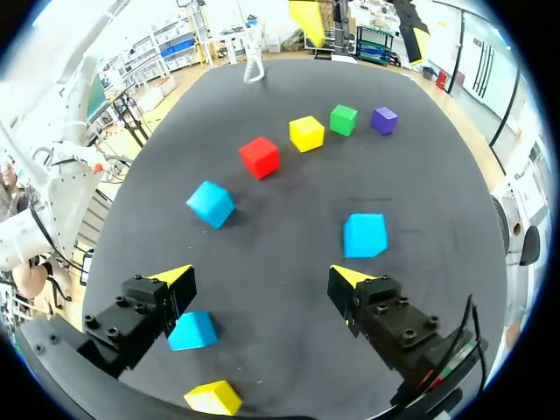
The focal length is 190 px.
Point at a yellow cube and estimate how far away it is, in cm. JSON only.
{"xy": [306, 130], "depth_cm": 19.9}
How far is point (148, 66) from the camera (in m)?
2.869
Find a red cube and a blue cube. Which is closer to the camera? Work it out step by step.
Red cube: pixel (259, 155), depth ≈ 18.6 cm
Blue cube: pixel (211, 201), depth ≈ 16.3 cm
Comparison: 16.3 < 18.6
Answer: blue cube
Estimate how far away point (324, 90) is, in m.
0.303
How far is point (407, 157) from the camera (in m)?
0.200
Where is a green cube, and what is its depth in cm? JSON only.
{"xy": [343, 115], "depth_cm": 21.0}
